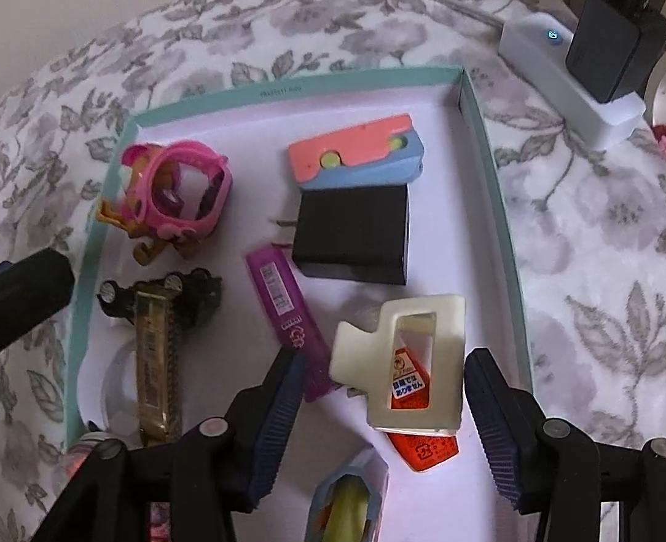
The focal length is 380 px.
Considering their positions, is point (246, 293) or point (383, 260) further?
point (246, 293)

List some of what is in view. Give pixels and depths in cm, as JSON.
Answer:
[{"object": "black charger", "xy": [353, 232], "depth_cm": 16.5}, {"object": "purple tube", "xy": [289, 315], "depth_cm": 17.4}, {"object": "black toy car", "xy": [198, 296], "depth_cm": 17.0}, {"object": "blue-orange holder", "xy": [344, 524], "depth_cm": 9.4}, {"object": "orange-blue case", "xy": [356, 158], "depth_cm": 18.8}, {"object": "teal-rimmed tray", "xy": [497, 218], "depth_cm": 16.3}]

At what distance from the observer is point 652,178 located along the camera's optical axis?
17.8 centimetres

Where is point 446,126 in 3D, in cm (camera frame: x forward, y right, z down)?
(21.1, 6.7, -8.8)

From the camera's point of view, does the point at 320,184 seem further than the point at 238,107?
No

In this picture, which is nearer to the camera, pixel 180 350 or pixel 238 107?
pixel 180 350

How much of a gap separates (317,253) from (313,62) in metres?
0.172

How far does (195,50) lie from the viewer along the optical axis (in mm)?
289

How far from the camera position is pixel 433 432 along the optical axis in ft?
0.380

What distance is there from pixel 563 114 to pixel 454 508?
0.798ft

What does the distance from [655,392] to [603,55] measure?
190 mm

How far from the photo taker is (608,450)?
6.4cm

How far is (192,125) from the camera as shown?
0.774 feet

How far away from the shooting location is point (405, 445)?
0.454 feet

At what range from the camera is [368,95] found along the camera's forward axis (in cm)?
21.6

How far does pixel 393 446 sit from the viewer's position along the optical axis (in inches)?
6.16

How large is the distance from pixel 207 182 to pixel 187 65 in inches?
5.75

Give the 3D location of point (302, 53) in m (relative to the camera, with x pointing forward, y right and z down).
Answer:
(0.260, -0.028, -0.168)
